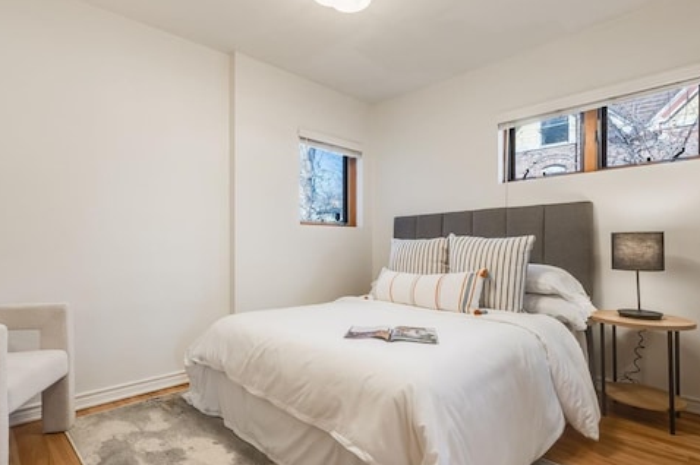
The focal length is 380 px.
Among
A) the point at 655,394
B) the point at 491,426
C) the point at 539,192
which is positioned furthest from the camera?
the point at 539,192

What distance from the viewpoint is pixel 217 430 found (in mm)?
2007

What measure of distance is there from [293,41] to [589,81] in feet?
7.05

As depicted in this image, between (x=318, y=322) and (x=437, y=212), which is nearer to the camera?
(x=318, y=322)

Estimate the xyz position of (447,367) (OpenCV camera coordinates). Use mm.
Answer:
(333, 478, 1381)

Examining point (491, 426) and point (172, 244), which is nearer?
point (491, 426)

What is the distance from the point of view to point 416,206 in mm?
3828

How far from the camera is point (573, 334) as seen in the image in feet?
8.01

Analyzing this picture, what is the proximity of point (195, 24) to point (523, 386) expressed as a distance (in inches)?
117

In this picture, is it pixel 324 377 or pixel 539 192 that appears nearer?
pixel 324 377

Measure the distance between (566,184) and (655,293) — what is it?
2.92 feet

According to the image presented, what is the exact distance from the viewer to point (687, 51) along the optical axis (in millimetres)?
2584

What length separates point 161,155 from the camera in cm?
266

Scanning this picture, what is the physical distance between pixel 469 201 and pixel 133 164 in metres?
2.70

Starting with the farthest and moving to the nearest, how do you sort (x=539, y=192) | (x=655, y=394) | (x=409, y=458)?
(x=539, y=192)
(x=655, y=394)
(x=409, y=458)

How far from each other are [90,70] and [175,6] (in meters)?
0.70

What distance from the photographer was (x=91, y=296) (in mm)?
2296

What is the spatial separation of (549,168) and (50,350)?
3.58 metres

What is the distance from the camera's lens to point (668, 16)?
264 centimetres

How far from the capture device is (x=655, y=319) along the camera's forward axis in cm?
235

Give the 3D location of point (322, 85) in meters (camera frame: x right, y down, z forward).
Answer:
(-0.29, -1.43, 3.73)

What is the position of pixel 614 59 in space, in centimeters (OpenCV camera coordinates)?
(177, -118, 282)

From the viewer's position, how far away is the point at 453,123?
11.8 ft
